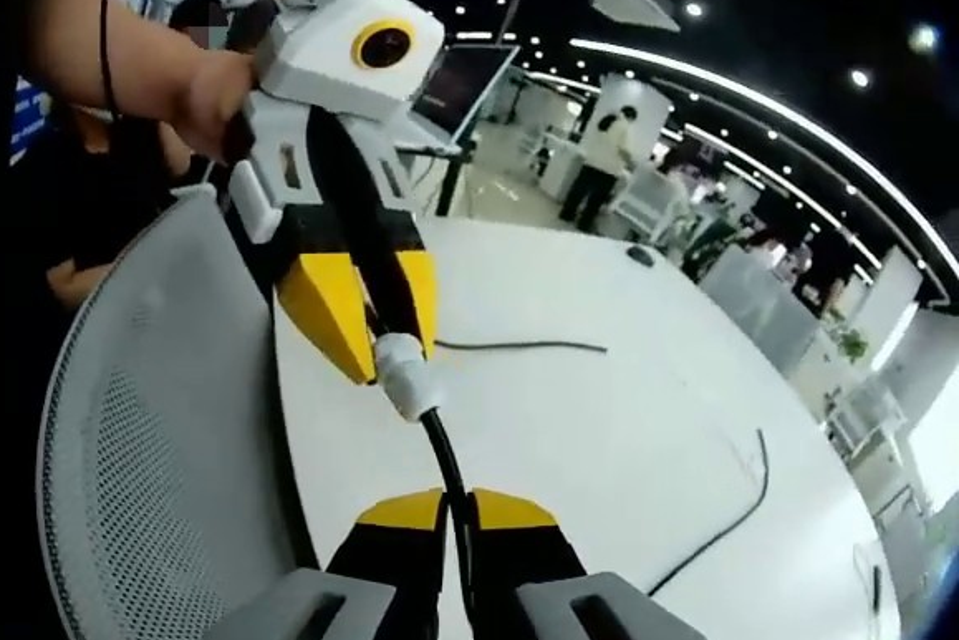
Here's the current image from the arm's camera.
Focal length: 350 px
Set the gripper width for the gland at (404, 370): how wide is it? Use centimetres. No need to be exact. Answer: 2
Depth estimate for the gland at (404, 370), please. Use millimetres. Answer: 120
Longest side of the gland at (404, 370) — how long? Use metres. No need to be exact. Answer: 0.03
